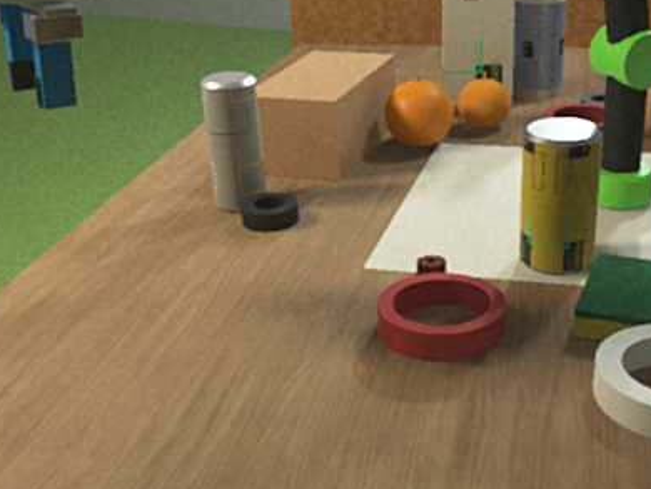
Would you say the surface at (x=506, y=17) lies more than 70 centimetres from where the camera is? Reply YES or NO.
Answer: YES
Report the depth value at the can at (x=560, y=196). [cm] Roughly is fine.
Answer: 75
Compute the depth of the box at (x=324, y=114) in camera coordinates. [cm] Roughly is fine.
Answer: 99
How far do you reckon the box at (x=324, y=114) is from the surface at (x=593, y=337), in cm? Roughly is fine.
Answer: 43
